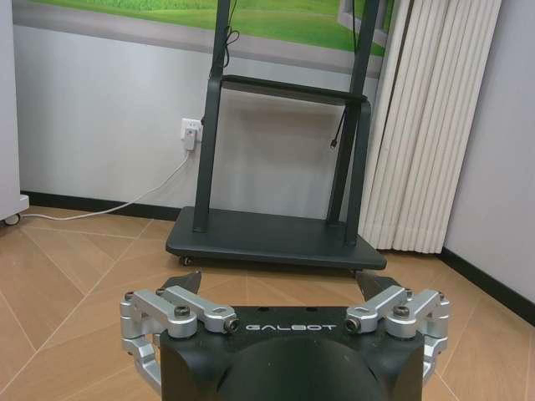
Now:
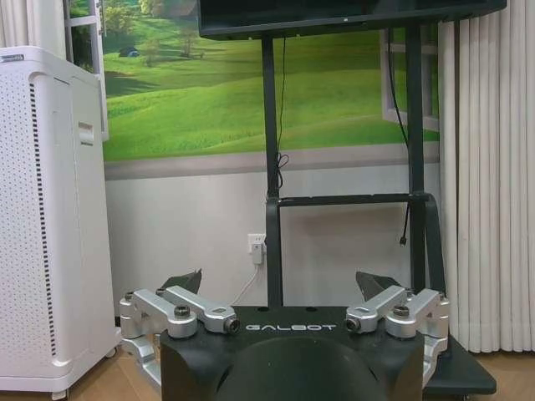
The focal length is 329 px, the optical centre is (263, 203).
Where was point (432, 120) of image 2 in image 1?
[382, 34]
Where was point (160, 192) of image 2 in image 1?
[86, 54]
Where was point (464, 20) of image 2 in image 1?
out of view
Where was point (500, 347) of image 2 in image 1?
[392, 246]
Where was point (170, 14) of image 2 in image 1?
out of view
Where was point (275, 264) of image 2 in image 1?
[210, 141]
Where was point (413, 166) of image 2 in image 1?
[356, 75]
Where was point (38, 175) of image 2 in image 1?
out of view
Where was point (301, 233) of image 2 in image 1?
[238, 126]
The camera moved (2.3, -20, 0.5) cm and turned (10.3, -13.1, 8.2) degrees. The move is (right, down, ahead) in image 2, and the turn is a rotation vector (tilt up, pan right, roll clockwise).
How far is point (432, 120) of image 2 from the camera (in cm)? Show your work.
Match in image 1: (382, 34)
Lens distortion: small
Corrected for the turn = (382, 34) rotated by (-10.3, 13.1, -8.2) degrees = (439, 69)
Parallax in y = 69 - 120 = -51 px
Pixels from centre = 69 - 203 = -134 px
Depth = (focal length * move down - pixels from centre * move ahead) / parallax = (329 * (-20) - (-134) * 0.5) / (-51) = (-6580 - (-67)) / (-51) = -6513 / (-51) = 127.7 cm
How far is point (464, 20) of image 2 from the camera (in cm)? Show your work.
Match in image 1: out of view, so can't triangulate
Estimated depth: about 109.4 cm
